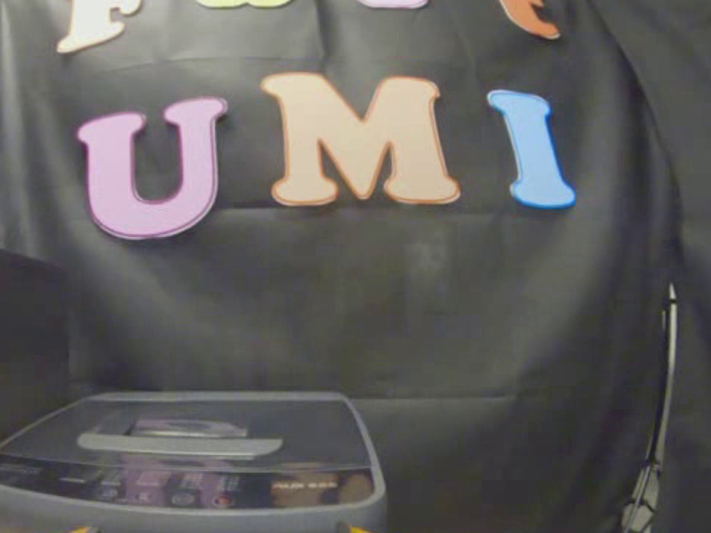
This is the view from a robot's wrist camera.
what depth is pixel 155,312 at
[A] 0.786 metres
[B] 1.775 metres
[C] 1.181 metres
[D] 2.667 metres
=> [A]
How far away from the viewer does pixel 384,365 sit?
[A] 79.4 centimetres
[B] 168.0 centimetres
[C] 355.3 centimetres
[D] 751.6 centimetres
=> [A]
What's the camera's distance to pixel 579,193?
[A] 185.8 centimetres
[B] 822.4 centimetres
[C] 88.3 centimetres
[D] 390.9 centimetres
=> [C]
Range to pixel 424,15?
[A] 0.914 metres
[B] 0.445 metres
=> [A]
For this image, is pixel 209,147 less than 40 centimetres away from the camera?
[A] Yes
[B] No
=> [B]
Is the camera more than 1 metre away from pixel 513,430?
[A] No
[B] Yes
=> [A]
